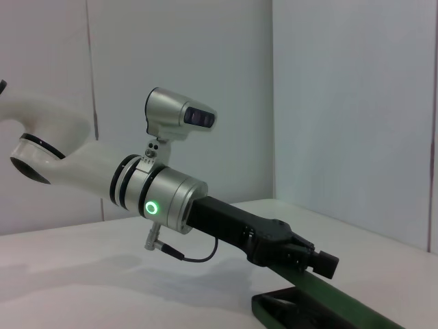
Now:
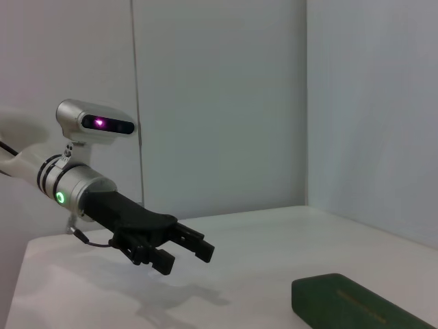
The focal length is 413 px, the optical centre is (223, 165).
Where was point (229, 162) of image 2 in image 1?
[193, 155]
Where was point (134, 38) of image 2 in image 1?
[87, 23]
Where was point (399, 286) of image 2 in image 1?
[365, 284]
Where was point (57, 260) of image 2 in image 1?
[2, 265]
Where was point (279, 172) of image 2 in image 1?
[246, 165]
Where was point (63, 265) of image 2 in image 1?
[8, 270]
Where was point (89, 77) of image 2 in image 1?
[37, 65]
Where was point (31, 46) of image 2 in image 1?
out of view
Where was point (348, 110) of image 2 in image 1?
[313, 100]
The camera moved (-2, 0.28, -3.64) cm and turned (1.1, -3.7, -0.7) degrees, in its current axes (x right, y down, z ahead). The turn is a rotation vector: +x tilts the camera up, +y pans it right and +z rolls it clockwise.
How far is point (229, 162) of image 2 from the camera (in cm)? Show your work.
Same point in image 1: (193, 155)
Lens distortion: small
Without the rotation = (193, 155) rotated by (-1.1, 3.7, 0.7) degrees = (220, 163)
Disparity in x = 220 - 229 = -9 px, too small to triangulate
Depth ~ 93.2 cm
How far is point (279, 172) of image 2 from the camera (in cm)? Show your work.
Same point in image 1: (246, 165)
Lens distortion: small
Without the rotation = (246, 165) rotated by (-1.1, 3.7, 0.7) degrees = (273, 173)
Disparity in x = 273 - 279 = -6 px, too small to triangulate
Depth ~ 99.1 cm
